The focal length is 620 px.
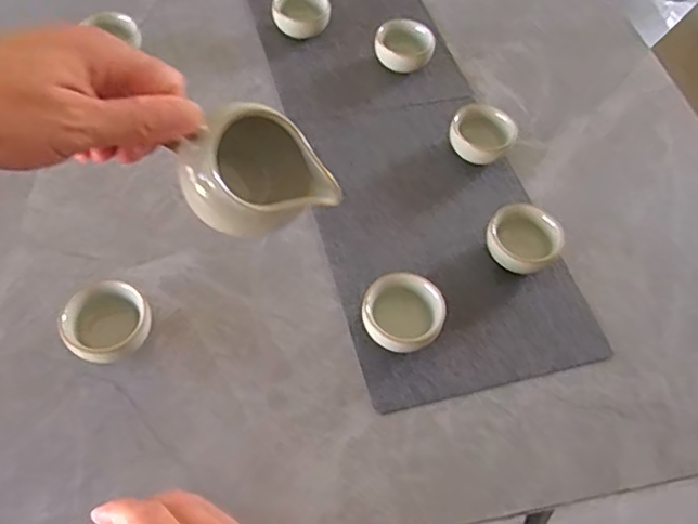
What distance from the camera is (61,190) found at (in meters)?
0.545

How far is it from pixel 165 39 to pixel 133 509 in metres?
0.494

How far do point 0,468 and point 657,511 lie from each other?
1225 mm

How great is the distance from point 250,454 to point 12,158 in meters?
0.243

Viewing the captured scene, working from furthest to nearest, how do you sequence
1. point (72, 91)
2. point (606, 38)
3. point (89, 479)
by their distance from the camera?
point (606, 38)
point (89, 479)
point (72, 91)

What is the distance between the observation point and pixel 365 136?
0.603m

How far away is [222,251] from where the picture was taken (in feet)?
1.704

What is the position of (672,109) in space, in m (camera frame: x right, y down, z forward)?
(0.338, -0.159, 0.650)

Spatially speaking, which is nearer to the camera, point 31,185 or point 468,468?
point 468,468

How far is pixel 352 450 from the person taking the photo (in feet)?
1.425

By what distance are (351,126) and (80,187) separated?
256mm

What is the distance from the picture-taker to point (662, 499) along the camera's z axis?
4.062ft

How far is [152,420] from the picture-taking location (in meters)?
0.434

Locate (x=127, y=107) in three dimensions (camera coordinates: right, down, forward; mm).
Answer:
(-111, -78, 313)

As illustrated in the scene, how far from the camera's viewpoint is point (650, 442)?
45.0 cm

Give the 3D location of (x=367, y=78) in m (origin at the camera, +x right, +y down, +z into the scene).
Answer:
(0.020, -0.190, 0.642)

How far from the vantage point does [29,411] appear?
0.432 meters

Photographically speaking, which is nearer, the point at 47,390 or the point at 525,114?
the point at 47,390

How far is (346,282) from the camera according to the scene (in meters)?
0.509

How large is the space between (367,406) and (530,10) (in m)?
0.529

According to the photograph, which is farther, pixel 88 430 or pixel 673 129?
pixel 673 129

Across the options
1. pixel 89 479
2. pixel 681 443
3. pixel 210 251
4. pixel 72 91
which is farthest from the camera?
pixel 210 251

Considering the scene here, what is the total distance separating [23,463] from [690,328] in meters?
0.513
